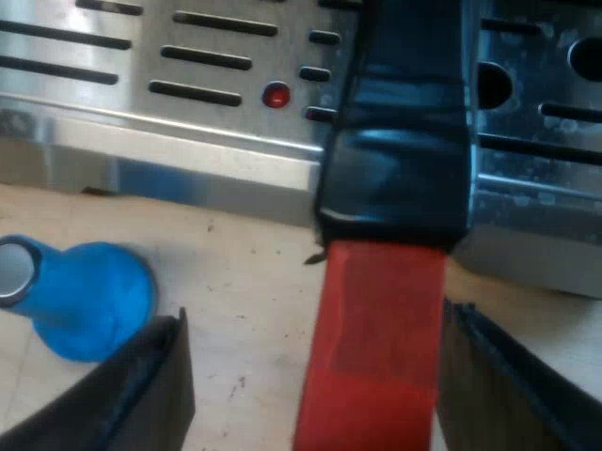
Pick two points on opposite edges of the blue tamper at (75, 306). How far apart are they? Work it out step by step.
True size ≈ 4.6 cm
Endpoints: (71, 360), (81, 245)
Size in the image = sqrt((81 - 71)^2 + (360 - 245)^2) = 115 px
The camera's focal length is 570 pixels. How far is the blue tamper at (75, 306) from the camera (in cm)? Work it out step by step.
Depth = focal length * true size / size in the image = 570 * 4.6 / 115 = 22.8 cm
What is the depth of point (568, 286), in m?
0.210
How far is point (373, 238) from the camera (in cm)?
9.8
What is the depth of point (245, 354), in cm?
24.4
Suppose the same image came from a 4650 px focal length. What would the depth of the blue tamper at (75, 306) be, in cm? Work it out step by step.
Depth = focal length * true size / size in the image = 4650 * 4.6 / 115 = 186.0 cm
